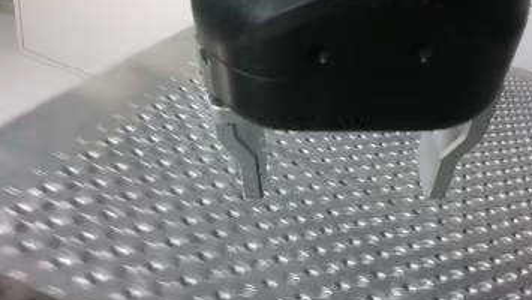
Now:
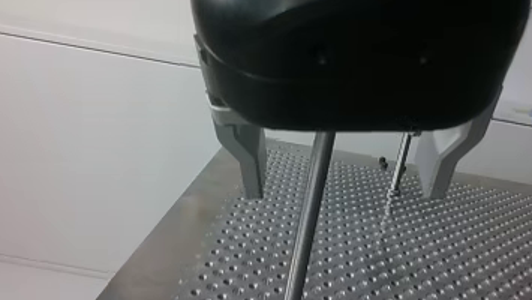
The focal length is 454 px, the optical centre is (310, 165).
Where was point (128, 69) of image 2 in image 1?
out of view
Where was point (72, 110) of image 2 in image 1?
out of view
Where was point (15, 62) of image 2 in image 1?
out of view
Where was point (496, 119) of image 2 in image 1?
out of view
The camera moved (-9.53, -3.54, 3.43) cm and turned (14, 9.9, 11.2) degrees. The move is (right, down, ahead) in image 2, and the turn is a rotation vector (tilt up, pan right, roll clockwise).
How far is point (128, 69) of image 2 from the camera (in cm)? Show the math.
In image 1: out of view, so can't triangulate
Depth by eye ≈ 118.3 cm
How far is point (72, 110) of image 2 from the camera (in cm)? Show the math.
In image 1: out of view, so can't triangulate
Depth by eye ≈ 122.7 cm
